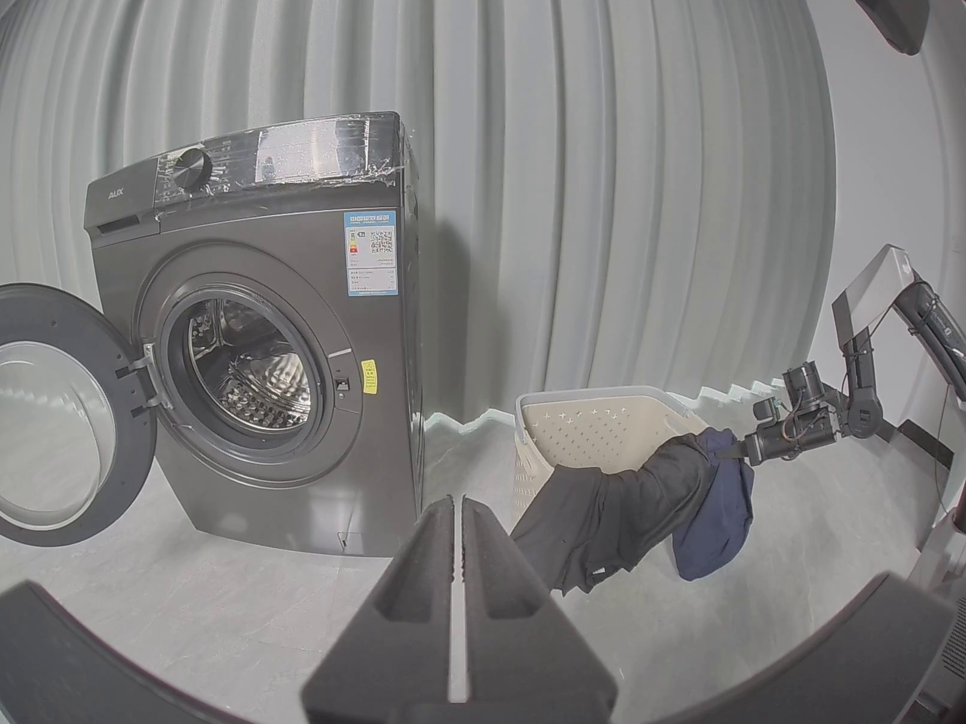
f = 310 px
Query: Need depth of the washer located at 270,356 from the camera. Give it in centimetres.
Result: 76.2 cm
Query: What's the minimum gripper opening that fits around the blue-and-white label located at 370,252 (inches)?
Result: 2.7 in
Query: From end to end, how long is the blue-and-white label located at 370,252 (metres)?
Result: 0.113 m
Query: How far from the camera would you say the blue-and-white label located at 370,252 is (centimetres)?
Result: 39.2 cm
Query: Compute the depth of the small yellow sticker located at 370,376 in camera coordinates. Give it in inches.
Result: 17.7 in
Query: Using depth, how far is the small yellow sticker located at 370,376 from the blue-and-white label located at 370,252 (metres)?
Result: 0.179 m
